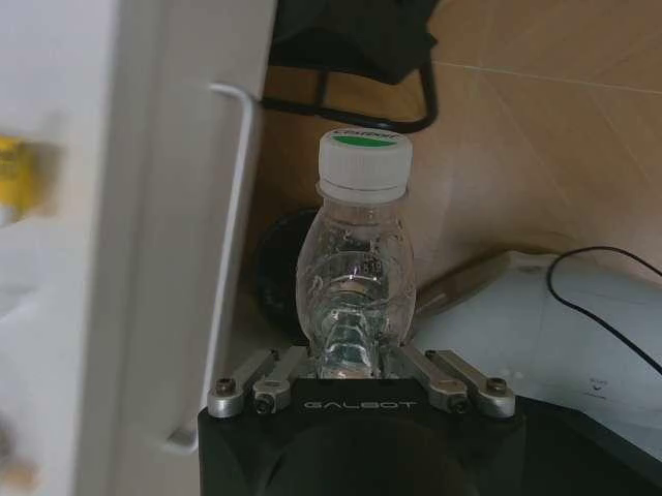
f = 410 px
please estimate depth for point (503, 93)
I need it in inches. 33.9 in.
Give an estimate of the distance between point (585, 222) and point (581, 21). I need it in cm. 41.2 cm.
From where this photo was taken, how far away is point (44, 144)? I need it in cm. 16.1 cm.
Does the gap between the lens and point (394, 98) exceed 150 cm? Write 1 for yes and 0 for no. 0
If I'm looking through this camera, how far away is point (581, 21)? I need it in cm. 81.4 cm.
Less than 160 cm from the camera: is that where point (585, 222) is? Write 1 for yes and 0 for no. 1
